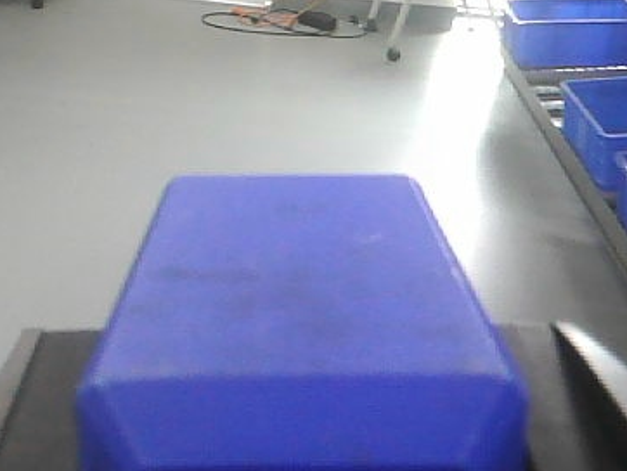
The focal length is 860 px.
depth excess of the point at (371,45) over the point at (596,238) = 4.6 ft.
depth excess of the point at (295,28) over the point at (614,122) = 4.8 ft.
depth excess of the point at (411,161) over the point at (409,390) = 8.5 ft.
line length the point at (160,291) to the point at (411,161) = 8.6 ft.
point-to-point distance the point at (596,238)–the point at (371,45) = 5.6 ft.
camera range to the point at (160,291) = 0.3 ft.
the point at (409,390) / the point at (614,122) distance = 8.1 ft.
